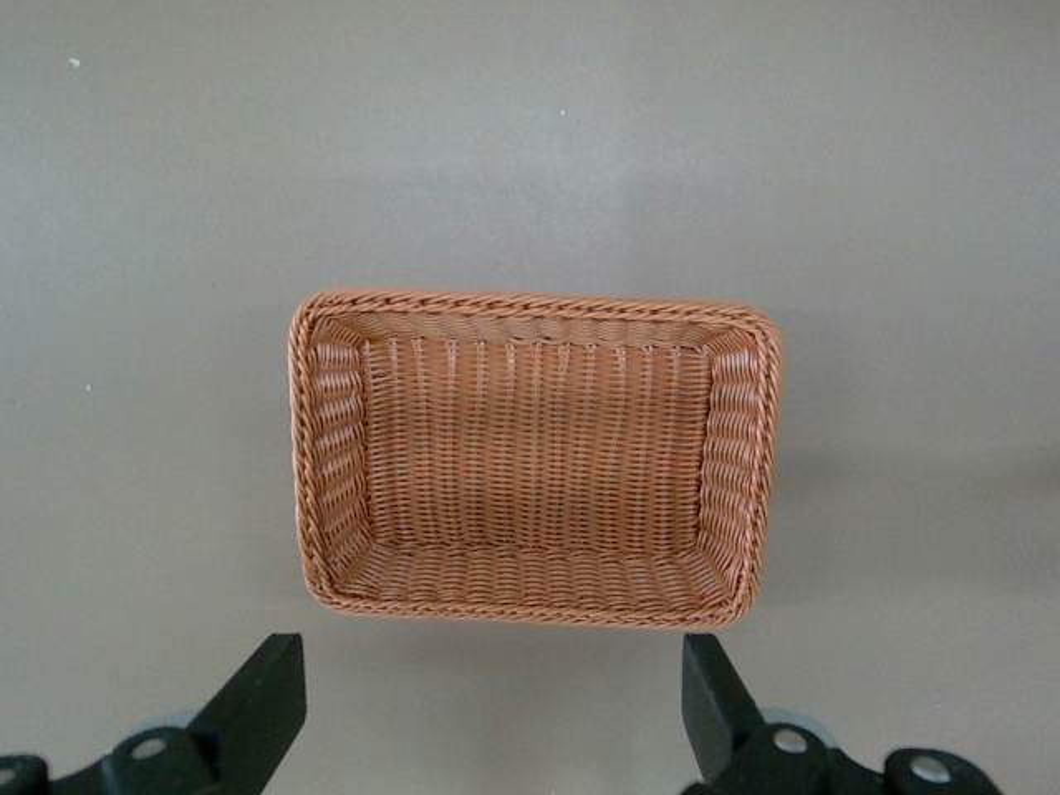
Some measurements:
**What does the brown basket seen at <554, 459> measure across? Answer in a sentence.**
My estimate is 24.3 centimeters.

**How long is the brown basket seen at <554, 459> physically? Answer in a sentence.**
I'd guess 34.1 centimeters.

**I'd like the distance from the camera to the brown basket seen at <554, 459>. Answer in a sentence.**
It's about 52.1 centimeters away.

